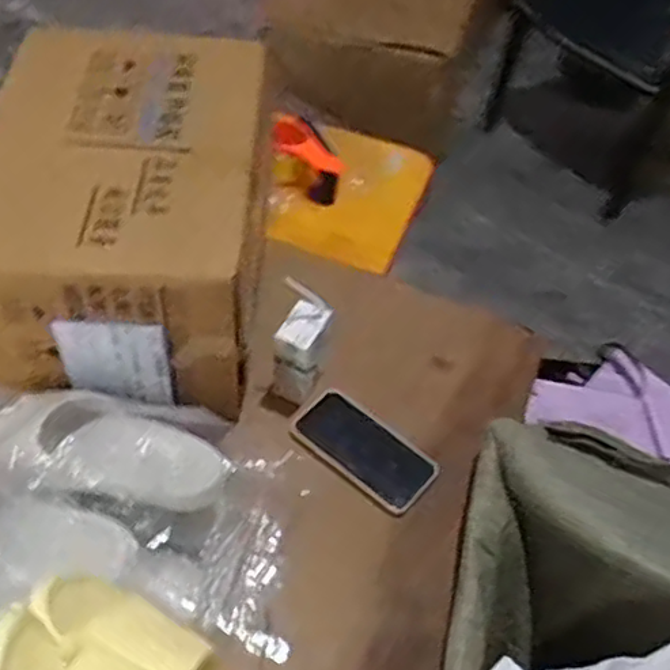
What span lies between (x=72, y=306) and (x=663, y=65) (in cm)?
131.0

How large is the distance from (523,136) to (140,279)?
5.239 ft

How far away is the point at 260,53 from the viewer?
86.9cm

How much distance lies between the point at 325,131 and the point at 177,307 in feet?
1.707

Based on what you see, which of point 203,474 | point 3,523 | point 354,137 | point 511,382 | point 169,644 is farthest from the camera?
point 354,137

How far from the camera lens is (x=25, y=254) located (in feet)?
2.291

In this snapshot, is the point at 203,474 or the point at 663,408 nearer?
the point at 203,474

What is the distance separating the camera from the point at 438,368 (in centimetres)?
100.0

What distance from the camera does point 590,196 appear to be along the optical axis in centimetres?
203.7

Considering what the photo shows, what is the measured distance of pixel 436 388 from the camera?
3.323ft

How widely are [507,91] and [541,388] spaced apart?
1.078 metres

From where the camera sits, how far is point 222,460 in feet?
2.517

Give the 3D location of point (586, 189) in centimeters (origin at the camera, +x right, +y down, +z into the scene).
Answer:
(64.7, -37.3, 206.9)

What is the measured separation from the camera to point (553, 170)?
1.970 metres

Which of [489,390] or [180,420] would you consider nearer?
[180,420]

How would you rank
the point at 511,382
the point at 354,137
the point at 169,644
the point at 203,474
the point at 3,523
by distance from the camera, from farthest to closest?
the point at 354,137 > the point at 511,382 > the point at 203,474 > the point at 3,523 > the point at 169,644

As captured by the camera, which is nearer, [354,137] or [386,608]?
[386,608]

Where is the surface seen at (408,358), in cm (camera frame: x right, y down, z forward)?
(9.3, 3.0, 100.5)

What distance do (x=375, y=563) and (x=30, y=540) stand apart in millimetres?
331

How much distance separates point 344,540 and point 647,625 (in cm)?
30.0

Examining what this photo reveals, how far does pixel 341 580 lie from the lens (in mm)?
770

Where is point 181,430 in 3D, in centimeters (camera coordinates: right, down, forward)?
(-15.1, 9.4, 76.7)

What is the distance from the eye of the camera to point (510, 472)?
801mm
